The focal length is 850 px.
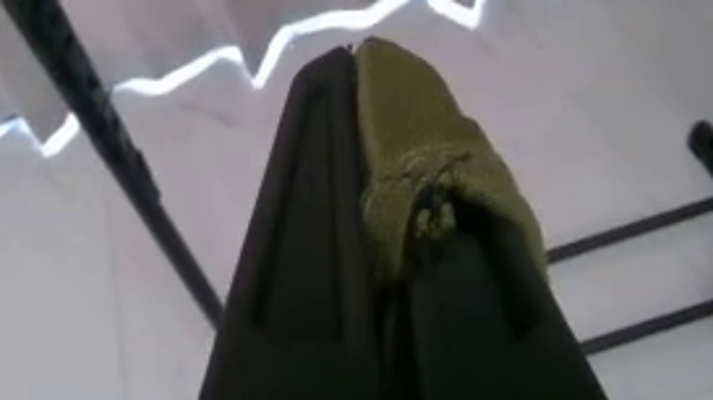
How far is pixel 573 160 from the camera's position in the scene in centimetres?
134.4

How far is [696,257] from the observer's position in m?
1.210

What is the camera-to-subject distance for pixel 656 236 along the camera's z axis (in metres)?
1.237

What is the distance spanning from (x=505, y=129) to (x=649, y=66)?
0.267 metres

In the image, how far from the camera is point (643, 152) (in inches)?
52.50

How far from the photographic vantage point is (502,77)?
4.817ft

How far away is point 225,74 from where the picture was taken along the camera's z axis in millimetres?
1586

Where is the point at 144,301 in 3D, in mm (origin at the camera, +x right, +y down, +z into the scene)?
(-330, 158, 1321)

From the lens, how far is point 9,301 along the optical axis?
1.364m

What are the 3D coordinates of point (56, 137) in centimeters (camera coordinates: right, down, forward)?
(-56.8, -11.7, 155.7)

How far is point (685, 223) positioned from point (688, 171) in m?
0.102

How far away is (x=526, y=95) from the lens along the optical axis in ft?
4.714

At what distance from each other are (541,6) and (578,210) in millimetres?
446

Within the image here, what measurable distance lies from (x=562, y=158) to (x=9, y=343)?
0.914 meters

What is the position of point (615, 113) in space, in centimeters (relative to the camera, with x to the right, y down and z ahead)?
(41.3, -14.1, 138.5)

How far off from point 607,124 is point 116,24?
0.867 metres

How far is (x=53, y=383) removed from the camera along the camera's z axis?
1264 millimetres
